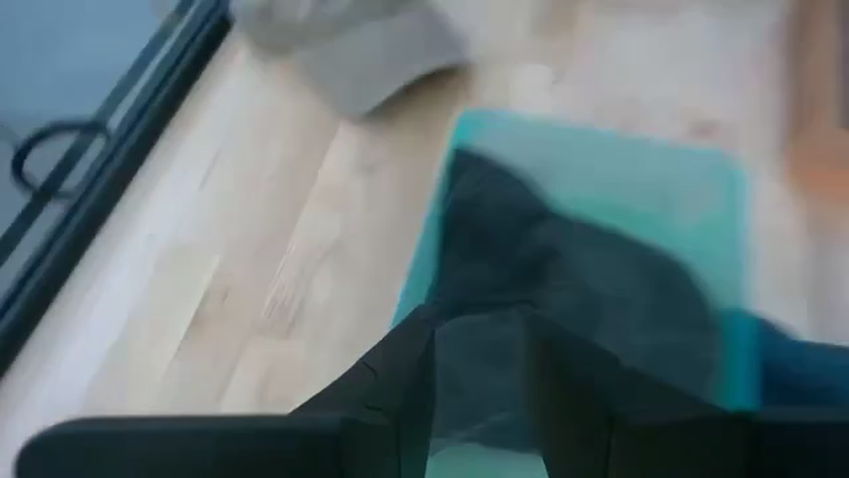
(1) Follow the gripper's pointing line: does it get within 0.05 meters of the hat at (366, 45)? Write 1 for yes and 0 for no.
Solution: 0
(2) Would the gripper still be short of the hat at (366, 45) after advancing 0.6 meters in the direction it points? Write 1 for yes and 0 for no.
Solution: 0
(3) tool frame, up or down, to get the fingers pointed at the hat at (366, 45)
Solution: up
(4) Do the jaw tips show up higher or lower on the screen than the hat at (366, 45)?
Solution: lower
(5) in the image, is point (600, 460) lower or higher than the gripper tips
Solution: lower
